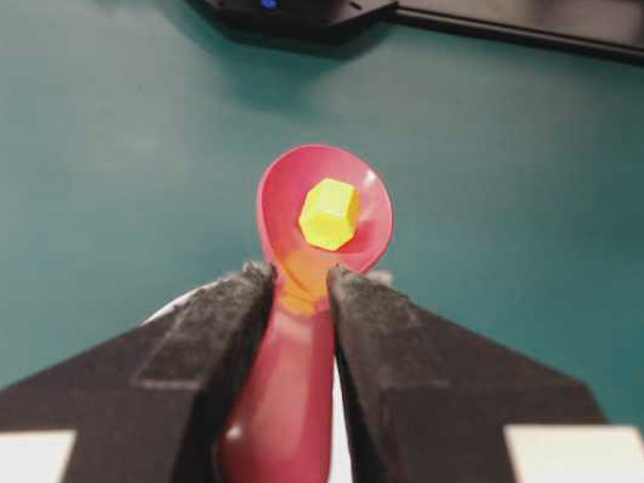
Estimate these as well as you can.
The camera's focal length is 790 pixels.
Does the point at column 637, row 20 lie beyond 100 centimetres of the camera? Write 1 for yes and 0 for no.

0

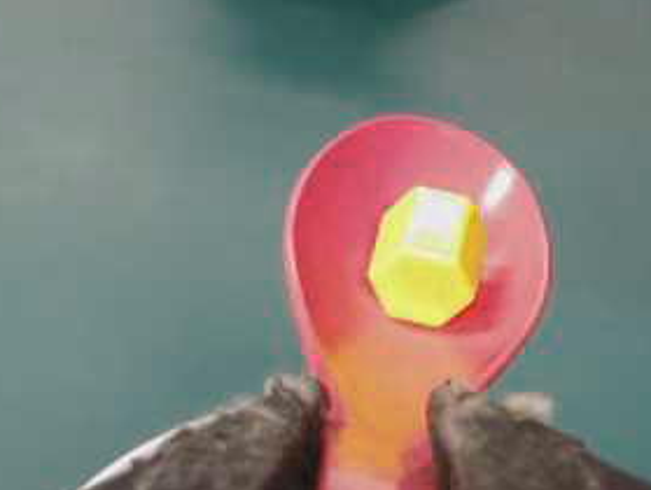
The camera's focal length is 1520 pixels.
Does the point at column 80, row 194 lie beyond 20 centimetres of the camera? Write 1 for yes and 0 for no.

1

